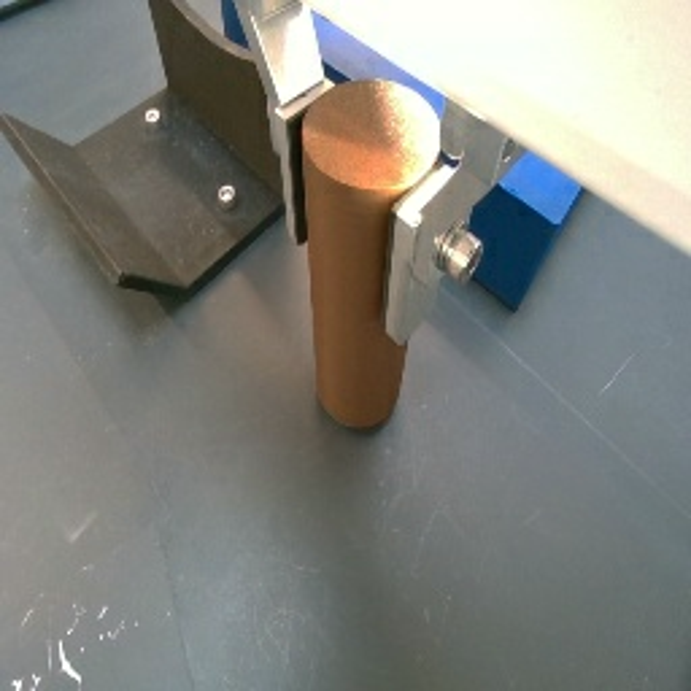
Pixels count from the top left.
(1) How far is the spot at (x=519, y=39) to the spot at (x=106, y=25)? (Unit: metres)
Solution: 0.370 meters
(2) How far is the spot at (x=263, y=657) to the spot at (x=651, y=255)? (Unit: metres)
Solution: 0.268 meters
(3) How far is the spot at (x=511, y=506) to the spot at (x=452, y=68)? (Unit: metres)
Solution: 0.151 meters
(4) Find the depth of the spot at (x=55, y=557). (Unit: metres)
Solution: 0.169 meters
(5) Say the depth of the spot at (x=452, y=68). (Unit: metres)
Solution: 0.078 meters
(6) From where this photo was taken, how far away is the spot at (x=263, y=657)? (Unit: metres)
Solution: 0.158 meters
(7) depth of the spot at (x=106, y=25)
(Unit: metres)
Solution: 0.329 meters
